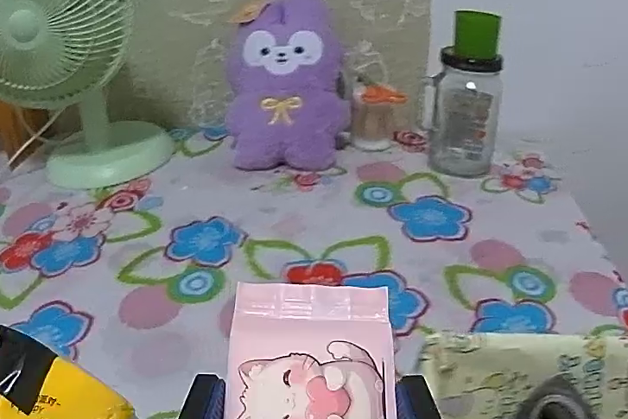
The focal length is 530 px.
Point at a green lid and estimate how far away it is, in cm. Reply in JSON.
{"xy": [478, 29], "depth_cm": 50.7}
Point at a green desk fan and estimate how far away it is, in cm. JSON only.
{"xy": [41, 13], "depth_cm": 42.9}
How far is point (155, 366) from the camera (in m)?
0.36
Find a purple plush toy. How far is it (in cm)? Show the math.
Position in the image: (286, 115)
Endpoints: (230, 82), (337, 82)
Span in the image = 337 - 230 = 107 px
True span ≈ 12.6 cm
Depth = focal length * true span / span in the image = 530 * 12.6 / 107 = 62.4 cm
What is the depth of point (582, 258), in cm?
46.2
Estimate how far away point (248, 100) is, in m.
0.59
